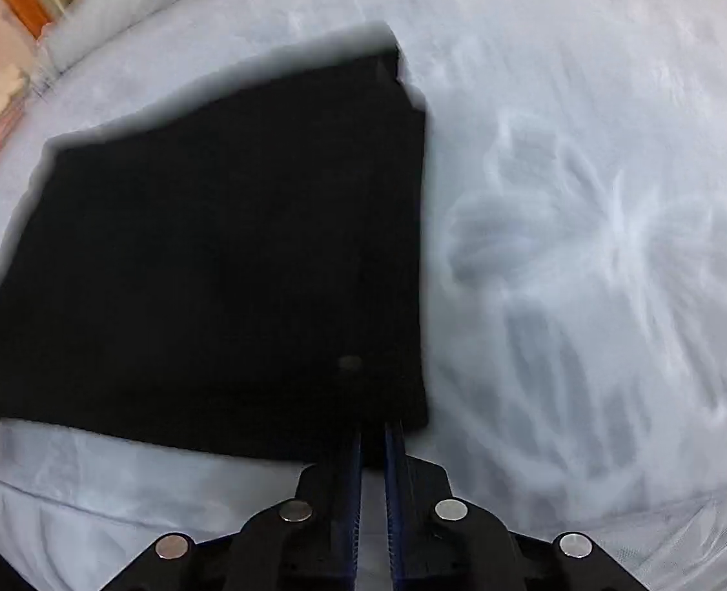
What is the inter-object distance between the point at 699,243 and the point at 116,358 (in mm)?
255

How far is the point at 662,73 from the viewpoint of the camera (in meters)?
0.179

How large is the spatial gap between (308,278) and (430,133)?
105mm

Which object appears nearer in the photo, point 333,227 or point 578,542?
point 578,542

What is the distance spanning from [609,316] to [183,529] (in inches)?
6.78

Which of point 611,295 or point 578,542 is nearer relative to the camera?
point 578,542

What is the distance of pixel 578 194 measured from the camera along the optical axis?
151 mm

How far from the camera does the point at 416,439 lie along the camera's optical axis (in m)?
0.119

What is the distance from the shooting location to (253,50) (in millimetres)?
329

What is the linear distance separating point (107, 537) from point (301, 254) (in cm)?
15.1

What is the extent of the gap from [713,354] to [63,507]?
0.292m

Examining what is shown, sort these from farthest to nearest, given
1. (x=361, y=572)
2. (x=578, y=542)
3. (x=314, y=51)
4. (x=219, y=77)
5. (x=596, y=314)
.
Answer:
1. (x=219, y=77)
2. (x=314, y=51)
3. (x=596, y=314)
4. (x=361, y=572)
5. (x=578, y=542)

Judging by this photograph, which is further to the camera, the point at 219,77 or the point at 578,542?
the point at 219,77

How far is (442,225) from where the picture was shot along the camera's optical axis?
0.160m

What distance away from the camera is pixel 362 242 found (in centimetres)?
15.0

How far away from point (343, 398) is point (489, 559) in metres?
0.075

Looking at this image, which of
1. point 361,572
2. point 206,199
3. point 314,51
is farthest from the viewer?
point 314,51

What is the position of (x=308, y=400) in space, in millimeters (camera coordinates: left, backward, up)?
(18, -126, -34)

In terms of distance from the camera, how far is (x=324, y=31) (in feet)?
0.999

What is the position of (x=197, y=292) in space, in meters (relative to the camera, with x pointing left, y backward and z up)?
(0.068, -0.155, 0.002)

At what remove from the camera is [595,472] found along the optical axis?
9.8cm

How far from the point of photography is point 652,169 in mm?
146

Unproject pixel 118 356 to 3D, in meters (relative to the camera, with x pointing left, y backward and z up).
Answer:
(0.109, -0.153, -0.024)
